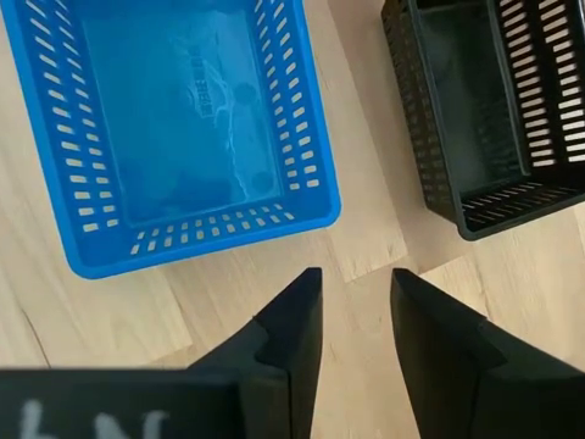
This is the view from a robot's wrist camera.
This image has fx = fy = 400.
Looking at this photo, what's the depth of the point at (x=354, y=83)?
9.6 inches
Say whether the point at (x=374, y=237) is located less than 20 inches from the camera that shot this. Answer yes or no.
Yes
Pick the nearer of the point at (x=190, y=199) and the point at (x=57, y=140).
The point at (x=57, y=140)
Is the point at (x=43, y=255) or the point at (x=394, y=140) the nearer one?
The point at (x=43, y=255)
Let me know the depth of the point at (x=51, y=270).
8.3 inches
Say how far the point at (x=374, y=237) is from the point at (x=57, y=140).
6.8 inches
